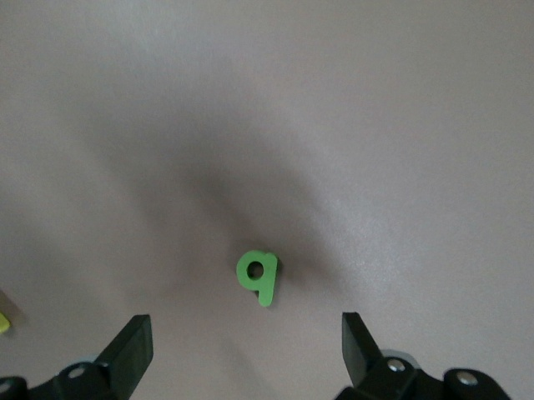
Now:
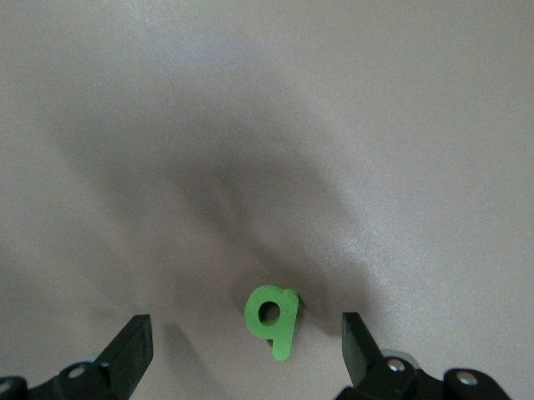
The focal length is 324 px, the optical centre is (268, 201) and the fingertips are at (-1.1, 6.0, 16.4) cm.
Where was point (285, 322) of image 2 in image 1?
[268, 277]
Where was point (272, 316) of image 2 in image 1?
[258, 273]
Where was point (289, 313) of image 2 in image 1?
[270, 270]
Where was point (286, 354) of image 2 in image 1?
[269, 302]
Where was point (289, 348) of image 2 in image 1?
[272, 297]
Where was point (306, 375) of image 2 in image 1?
[286, 318]
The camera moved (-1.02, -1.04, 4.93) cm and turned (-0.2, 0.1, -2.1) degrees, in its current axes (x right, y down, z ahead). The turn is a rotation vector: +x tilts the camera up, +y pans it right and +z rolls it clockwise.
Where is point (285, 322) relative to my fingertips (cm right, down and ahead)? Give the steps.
In image 1: (268, 277)
Lens distortion: small
Corrected for the turn = (268, 277) rotated by (0.2, -0.1, 2.1) degrees = (265, 276)
Shift in y = 276 − 322 = -46 px
Pixels from centre = 276 − 201 = 75 px
Depth = (focal length × move down − pixels from centre × move ahead) / shift = (324 × (-1.04) − 75 × 4.93) / (-46) = (-336.96 − 369.75) / (-46) = -706.71 / (-46) = 15.4 cm
Right of the camera = (x − centre x) × depth / focal length = (285 − 268) × 15.4 / 324 = 0.8 cm
Down from the camera = (y − centre y) × depth / focal length = (322 − 201) × 15.4 / 324 = 5.8 cm
Offset = (right, down, depth) − fingertips = (0.8, 5.8, 15.4) − (-1.1, 6.0, 16.4) = (1.9, -0.2, -1.0) cm
Between the fingers? yes
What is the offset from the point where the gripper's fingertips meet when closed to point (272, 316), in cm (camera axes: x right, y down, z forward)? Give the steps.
In image 1: (258, 273)
Lens distortion: small
Corrected for the turn = (258, 273) rotated by (0.2, -0.1, 2.1) degrees = (255, 271)
Shift in y = 271 − 316 = -45 px
Pixels from centre = 271 − 201 = 70 px
Depth = (focal length × move down − pixels from centre × move ahead) / shift = (324 × (-1.04) − 70 × 4.93) / (-45) = (-336.96 − 345.1) / (-45) = -682.06 / (-45) = 15.2 cm
Right of the camera = (x − centre x) × depth / focal length = (272 − 268) × 15.2 / 324 = 0.2 cm
Down from the camera = (y − centre y) × depth / focal length = (316 − 201) × 15.2 / 324 = 5.4 cm
Offset = (right, down, depth) − fingertips = (0.2, 5.4, 15.2) − (-1.1, 6.0, 16.4) = (1.3, -0.6, -1.2) cm
Between the fingers? yes
